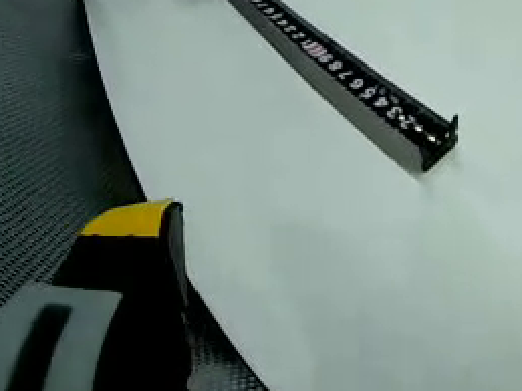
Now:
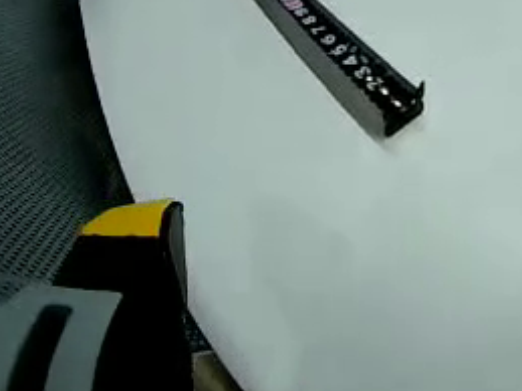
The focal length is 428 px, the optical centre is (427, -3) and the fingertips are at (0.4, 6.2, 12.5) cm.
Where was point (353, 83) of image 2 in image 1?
[387, 123]
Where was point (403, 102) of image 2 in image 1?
[437, 137]
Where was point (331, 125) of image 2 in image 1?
[366, 165]
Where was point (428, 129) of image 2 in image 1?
[461, 160]
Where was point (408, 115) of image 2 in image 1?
[443, 149]
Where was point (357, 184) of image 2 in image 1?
[394, 217]
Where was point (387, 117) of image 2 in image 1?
[424, 153]
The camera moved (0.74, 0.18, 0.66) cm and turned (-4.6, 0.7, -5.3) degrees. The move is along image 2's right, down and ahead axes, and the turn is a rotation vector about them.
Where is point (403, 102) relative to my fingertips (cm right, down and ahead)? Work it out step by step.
Match in image 1: (437, 137)
Lens distortion: small
Without the rotation = (437, 137) rotated by (4.6, -0.7, 5.3) degrees = (420, 100)
Disparity in x = 420 - 403 = 17 px
Pixels from centre = 420 - 427 = -7 px
Depth = (focal length · move right - pixels from centre · move ahead) / disparity = (428 · 0.74 - (-7) · 0.66) / 17 = (316.72 - (-4.62)) / 17 = 321.34 / 17 = 18.9 cm
Right of the camera ≈ -1.1 cm
Down from the camera ≈ 4.8 cm
Offset = (right, down, depth) - fingertips = (-1.1, 4.8, 18.9) - (0.4, 6.2, 12.5) = (-1.5, -1.4, 6.4) cm
Between the fingers? no
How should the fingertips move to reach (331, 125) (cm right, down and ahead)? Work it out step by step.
Match in image 1: (366, 165)
Lens distortion: large, but it mostly cancels out here
Without the rotation = (366, 165) rotated by (4.6, -0.7, 5.3) degrees = (349, 120)
Disparity in x = 349 - 331 = 18 px
Pixels from centre = 349 - 427 = -78 px
Depth = (focal length · move right - pixels from centre · move ahead) / disparity = (428 · 0.74 - (-78) · 0.66) / 18 = (316.72 - (-51.48)) / 18 = 368.2 / 18 = 20.5 cm
Right of the camera ≈ -4.8 cm
Down from the camera ≈ 6.4 cm
Offset = (right, down, depth) - fingertips = (-4.8, 6.4, 20.5) - (0.4, 6.2, 12.5) = (-5.2, 0.2, 8.0) cm
Between the fingers? no
